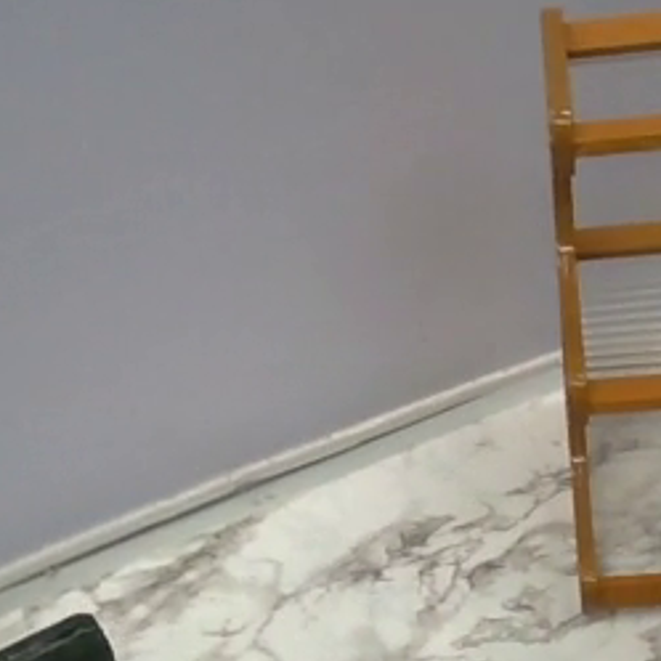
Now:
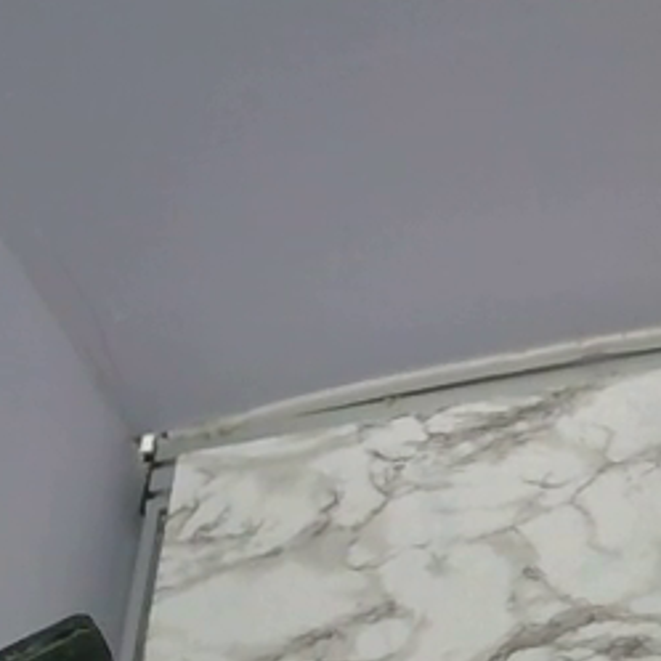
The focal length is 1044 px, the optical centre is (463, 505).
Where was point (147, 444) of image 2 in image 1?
out of view
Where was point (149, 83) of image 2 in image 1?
out of view
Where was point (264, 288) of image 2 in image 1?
out of view
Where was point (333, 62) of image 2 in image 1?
out of view
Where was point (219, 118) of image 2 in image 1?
out of view
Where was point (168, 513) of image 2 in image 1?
out of view
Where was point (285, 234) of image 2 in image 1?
out of view
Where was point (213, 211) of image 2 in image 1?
out of view
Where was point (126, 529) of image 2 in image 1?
out of view
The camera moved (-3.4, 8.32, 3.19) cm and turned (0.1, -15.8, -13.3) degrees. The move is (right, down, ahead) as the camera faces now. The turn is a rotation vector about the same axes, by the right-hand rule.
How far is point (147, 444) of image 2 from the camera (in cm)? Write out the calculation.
Match in image 1: out of view, so can't triangulate
Depth by eye ≈ 80.5 cm
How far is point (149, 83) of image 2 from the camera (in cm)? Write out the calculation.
Match in image 1: out of view, so can't triangulate
Depth by eye ≈ 60.3 cm
